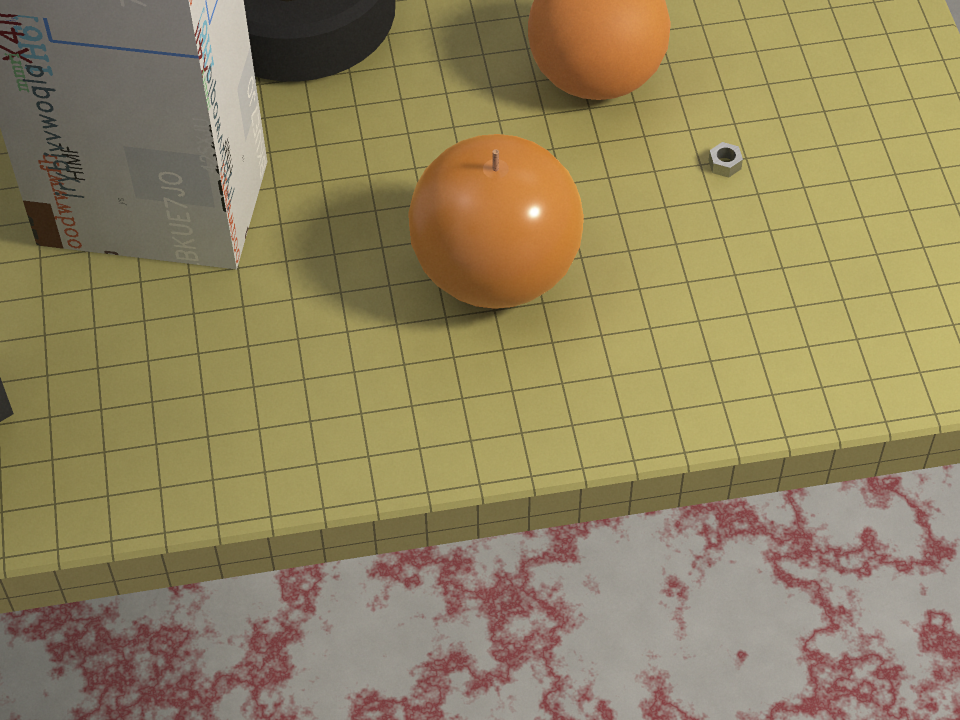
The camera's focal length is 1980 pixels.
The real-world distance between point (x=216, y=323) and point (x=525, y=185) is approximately 142 millimetres.
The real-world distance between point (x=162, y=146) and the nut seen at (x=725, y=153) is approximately 246 millimetres.
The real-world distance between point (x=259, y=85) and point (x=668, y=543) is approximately 922 millimetres.
